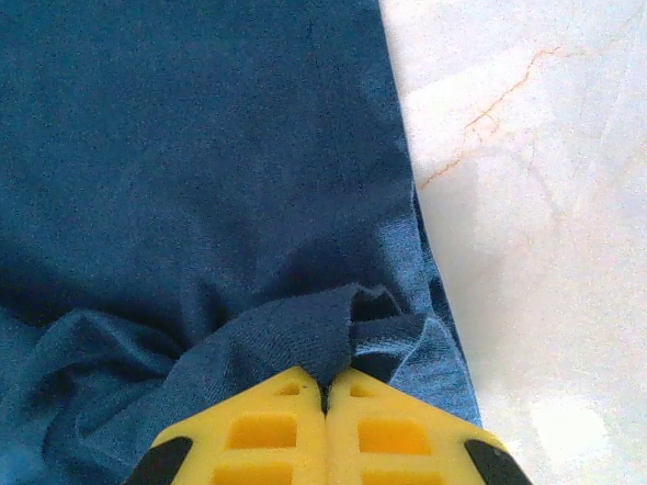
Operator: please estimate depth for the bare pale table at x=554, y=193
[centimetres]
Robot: About 14.3 cm
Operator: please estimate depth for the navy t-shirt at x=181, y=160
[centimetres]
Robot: About 16.6 cm
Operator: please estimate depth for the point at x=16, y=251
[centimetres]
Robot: About 18.5 cm
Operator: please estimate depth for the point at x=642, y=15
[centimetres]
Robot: About 13.1 cm
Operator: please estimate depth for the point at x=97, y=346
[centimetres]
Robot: About 17.1 cm
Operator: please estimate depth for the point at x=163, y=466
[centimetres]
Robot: About 5.7 cm
